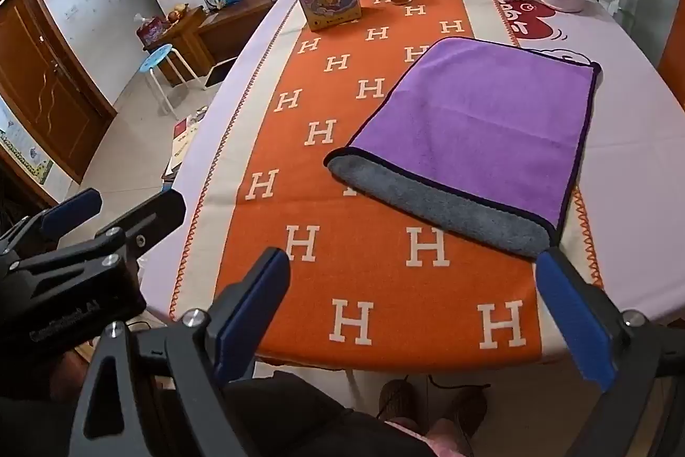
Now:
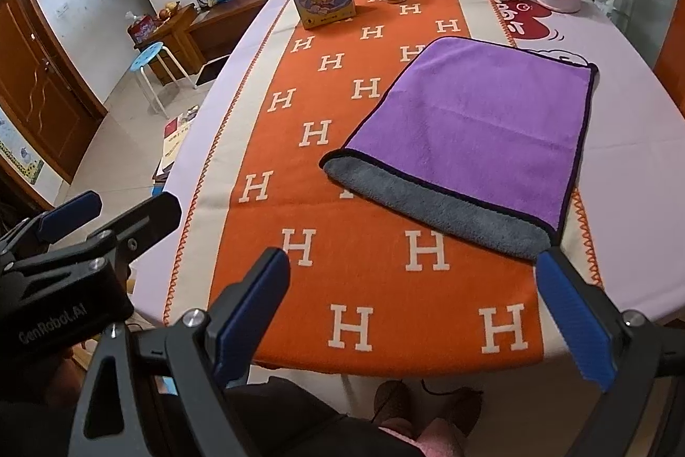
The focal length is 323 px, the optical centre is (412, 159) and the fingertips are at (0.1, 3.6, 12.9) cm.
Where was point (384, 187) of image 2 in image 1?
[386, 185]
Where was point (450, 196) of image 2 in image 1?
[452, 194]
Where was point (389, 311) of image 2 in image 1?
[389, 306]
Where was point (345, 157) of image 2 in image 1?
[349, 156]
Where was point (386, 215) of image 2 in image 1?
[390, 212]
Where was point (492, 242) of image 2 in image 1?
[491, 239]
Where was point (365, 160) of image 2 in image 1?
[368, 159]
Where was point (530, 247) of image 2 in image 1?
[529, 244]
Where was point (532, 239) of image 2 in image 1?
[532, 237]
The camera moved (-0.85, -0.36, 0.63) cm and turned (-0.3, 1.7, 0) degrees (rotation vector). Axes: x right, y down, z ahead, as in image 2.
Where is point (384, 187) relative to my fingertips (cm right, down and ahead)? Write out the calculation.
Match in image 1: (386, 185)
Lens distortion: small
With the camera's turn undone = (386, 185) rotated by (0.3, -1.7, 0) degrees = (376, 183)
Parallax in x = 376 − 384 = -8 px, too small to triangulate
Depth by eye ≈ 35.7 cm
Right of the camera = (x − centre x) × depth ÷ focal length = (384 − 412) × 35.7 ÷ 323 = -3.1 cm
Down from the camera = (y − centre y) × depth ÷ focal length = (187 − 159) × 35.7 ÷ 323 = 3.1 cm
From the fingertips = (right, down, depth) − fingertips = (-3.1, 3.1, 35.7) − (0.1, 3.6, 12.9) = (-3.2, -0.5, 22.8) cm
Between the fingers? no
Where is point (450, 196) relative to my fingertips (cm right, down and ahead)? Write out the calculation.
Match in image 1: (452, 194)
Lens distortion: small
With the camera's turn undone = (452, 194) rotated by (0.3, -1.7, 0) degrees = (442, 192)
Parallax in x = 442 − 450 = -8 px, too small to triangulate
Depth by eye ≈ 34.2 cm
Right of the camera = (x − centre x) × depth ÷ focal length = (450 − 412) × 34.2 ÷ 323 = 4.0 cm
Down from the camera = (y − centre y) × depth ÷ focal length = (196 − 159) × 34.2 ÷ 323 = 3.9 cm
From the fingertips = (right, down, depth) − fingertips = (4.0, 3.9, 34.2) − (0.1, 3.6, 12.9) = (3.9, 0.3, 21.3) cm
Between the fingers? no
